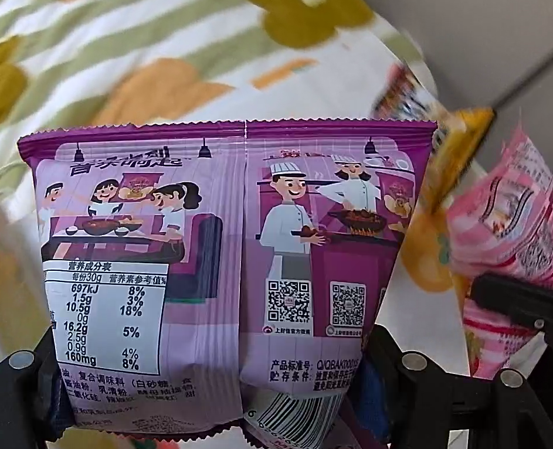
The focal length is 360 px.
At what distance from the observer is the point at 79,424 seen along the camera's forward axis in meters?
0.07

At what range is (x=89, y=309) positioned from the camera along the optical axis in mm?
68

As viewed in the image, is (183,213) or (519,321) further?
(519,321)

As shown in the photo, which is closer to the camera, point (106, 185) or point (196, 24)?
point (106, 185)

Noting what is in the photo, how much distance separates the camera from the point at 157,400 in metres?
0.07

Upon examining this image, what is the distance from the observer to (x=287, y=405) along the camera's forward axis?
0.07 m

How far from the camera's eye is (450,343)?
315mm

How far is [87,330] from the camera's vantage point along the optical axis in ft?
0.22

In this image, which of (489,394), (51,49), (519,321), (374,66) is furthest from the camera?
(51,49)

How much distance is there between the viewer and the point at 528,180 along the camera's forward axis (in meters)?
0.15

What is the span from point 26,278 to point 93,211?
22.8 cm

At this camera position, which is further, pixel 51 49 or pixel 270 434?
pixel 51 49

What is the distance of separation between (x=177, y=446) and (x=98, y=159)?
0.864 ft

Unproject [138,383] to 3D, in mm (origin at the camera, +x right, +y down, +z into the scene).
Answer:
(-28, 34, 67)

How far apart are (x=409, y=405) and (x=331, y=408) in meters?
0.02

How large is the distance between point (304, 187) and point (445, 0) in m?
0.87

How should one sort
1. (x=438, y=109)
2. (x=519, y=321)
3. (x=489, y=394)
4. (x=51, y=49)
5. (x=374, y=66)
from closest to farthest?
(x=489, y=394)
(x=519, y=321)
(x=438, y=109)
(x=374, y=66)
(x=51, y=49)

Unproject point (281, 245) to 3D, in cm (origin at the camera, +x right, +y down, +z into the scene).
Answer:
(0.1, 0.4, 7.6)

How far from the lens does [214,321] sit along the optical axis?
0.227 ft

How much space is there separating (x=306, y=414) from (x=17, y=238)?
0.30m

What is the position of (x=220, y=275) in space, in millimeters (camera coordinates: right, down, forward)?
(-11, 10, 73)

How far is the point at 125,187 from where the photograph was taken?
78 mm

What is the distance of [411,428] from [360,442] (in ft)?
0.11
